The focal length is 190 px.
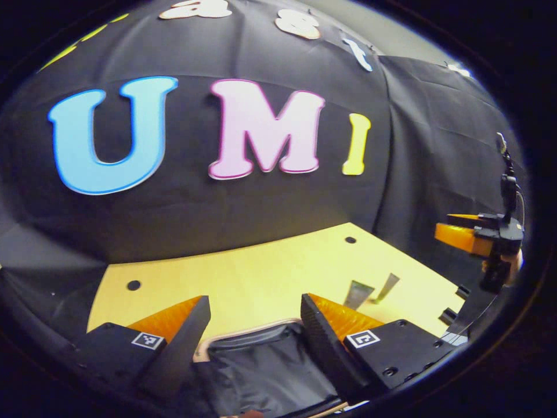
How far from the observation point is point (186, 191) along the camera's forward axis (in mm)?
458

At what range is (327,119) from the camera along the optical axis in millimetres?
555

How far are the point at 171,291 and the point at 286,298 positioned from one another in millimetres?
329

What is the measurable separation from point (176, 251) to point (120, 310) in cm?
30.4

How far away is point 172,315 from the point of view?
0.10 meters

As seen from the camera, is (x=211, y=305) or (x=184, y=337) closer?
(x=184, y=337)

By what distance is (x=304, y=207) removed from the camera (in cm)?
68.9

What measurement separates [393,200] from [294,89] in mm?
861

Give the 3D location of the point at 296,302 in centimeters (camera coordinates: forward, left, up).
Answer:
(43.6, -5.7, -28.1)

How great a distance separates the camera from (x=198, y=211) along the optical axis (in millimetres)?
505

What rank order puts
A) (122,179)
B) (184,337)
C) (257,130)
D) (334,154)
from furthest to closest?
(334,154) → (257,130) → (122,179) → (184,337)

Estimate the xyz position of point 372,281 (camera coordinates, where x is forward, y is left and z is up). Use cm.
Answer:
(51.9, -32.3, -26.6)

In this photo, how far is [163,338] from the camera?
0.220 feet

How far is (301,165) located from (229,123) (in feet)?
0.89

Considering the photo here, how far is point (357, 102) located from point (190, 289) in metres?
0.95

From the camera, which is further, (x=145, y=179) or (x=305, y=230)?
(x=305, y=230)

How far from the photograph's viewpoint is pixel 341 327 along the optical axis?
0.09m

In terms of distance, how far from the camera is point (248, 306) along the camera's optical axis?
41.4 centimetres

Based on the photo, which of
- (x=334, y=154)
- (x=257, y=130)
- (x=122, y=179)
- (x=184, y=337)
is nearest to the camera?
(x=184, y=337)

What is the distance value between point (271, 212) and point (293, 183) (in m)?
0.13

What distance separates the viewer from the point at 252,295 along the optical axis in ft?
1.49

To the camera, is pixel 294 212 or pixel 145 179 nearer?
pixel 145 179

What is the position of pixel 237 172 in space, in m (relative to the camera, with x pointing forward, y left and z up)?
(0.495, 0.113, 0.115)
